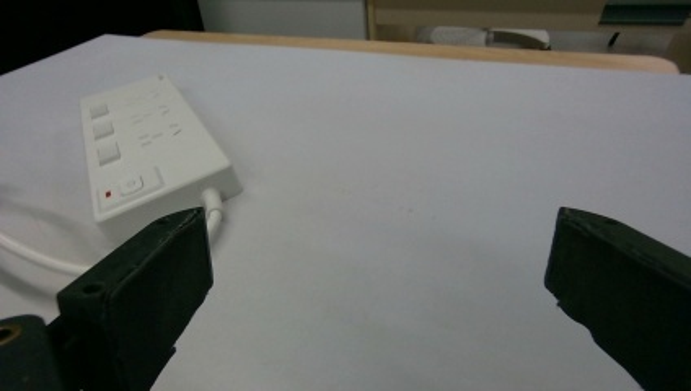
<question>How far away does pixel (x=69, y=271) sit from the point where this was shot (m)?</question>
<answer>approx. 0.190 meters</answer>
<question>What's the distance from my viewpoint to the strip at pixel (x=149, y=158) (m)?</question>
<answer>approx. 0.246 meters</answer>
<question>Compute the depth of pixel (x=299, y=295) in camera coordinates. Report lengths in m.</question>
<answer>approx. 0.179 meters</answer>
